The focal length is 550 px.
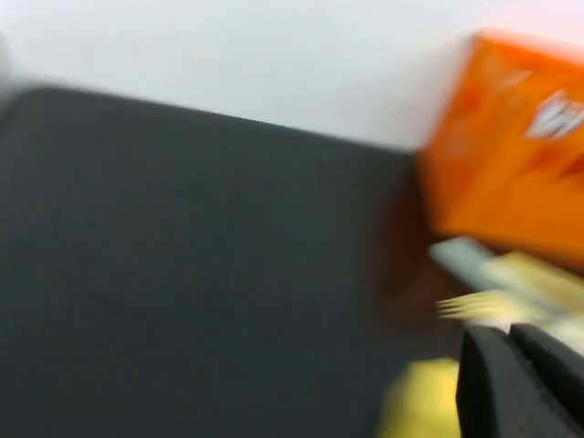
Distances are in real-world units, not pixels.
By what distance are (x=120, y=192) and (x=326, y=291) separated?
18.0 centimetres

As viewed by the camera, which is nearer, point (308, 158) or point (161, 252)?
point (161, 252)

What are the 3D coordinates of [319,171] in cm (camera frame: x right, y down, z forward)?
(3.0, -5.4, 53.5)

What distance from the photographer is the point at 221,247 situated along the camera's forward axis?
1.372 feet

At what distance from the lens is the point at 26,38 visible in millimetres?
534

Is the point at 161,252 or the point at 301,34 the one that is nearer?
the point at 161,252

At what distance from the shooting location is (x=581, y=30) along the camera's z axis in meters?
0.54

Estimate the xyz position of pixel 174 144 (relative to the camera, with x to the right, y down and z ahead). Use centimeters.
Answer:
(-10.5, -7.5, 50.9)

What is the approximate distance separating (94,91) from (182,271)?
0.822 feet

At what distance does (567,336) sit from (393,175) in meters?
0.22

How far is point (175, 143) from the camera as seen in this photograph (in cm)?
51.0

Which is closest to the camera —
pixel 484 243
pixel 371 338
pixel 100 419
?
pixel 100 419

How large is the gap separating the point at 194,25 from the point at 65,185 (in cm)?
20.9

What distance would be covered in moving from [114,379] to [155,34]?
1.156 feet

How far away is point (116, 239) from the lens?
39.7 centimetres

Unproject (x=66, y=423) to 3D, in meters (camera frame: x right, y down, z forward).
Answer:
(-0.115, 0.103, 0.289)

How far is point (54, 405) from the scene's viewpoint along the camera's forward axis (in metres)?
0.29

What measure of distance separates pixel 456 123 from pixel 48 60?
0.41 metres

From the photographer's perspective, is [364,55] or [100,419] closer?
[100,419]

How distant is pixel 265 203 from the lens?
1.555 ft

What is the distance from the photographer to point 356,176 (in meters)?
0.54

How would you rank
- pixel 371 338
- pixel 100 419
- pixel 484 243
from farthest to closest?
pixel 484 243 → pixel 371 338 → pixel 100 419

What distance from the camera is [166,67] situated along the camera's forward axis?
0.56 m
